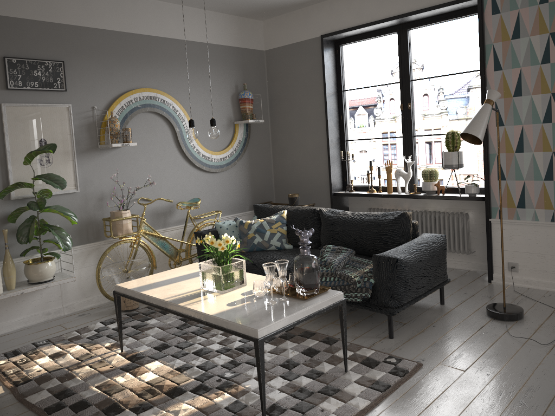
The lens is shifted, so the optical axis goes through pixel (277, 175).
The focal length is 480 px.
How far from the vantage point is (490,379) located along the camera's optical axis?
2.72m

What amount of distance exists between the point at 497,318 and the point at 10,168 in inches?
159

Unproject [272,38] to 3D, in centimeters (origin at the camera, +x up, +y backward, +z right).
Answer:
(173, -609, -7)

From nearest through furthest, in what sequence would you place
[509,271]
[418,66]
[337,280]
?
1. [337,280]
2. [509,271]
3. [418,66]

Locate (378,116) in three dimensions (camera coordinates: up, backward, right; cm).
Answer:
(493, -4041, 852)

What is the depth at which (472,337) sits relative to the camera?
3.30 meters

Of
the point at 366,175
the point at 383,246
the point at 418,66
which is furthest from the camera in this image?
the point at 366,175

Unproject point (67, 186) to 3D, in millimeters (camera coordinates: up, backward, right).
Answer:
(-103, -4343, -1902)

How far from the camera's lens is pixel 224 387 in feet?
9.13

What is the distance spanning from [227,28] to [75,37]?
6.23 feet

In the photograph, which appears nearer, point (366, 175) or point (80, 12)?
point (80, 12)

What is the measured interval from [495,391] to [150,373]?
79.8 inches

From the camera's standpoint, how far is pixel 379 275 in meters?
3.36

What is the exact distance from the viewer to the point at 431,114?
37.2 meters

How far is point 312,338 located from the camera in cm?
340

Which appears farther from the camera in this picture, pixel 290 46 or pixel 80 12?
pixel 290 46

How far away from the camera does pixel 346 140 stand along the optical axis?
5711mm

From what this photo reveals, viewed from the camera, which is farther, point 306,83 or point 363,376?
point 306,83

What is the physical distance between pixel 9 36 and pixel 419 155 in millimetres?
36776

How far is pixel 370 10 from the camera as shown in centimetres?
508

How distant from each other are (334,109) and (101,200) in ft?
9.09

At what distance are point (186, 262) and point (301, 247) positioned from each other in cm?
276

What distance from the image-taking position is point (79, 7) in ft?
14.6
